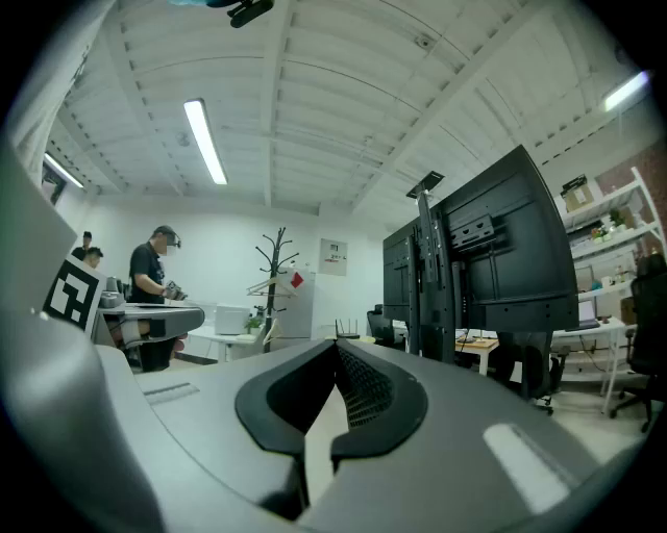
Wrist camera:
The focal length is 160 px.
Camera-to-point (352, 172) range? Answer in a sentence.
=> The distance between the lens and point (352, 172) is 6.8ft.
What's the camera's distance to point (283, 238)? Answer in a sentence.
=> The picture puts point (283, 238) at a depth of 8.2ft.
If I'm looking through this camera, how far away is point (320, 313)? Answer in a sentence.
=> From the lens, point (320, 313) is about 7.3ft away.
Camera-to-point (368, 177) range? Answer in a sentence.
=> The picture puts point (368, 177) at a depth of 7.0ft.
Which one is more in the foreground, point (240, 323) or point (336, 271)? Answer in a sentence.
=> Measured from the camera, the closer of point (240, 323) and point (336, 271) is point (240, 323).
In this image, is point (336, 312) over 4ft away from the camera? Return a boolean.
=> True
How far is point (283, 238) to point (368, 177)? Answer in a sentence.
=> distance from point (283, 238) to point (368, 177) is roughly 5.4ft
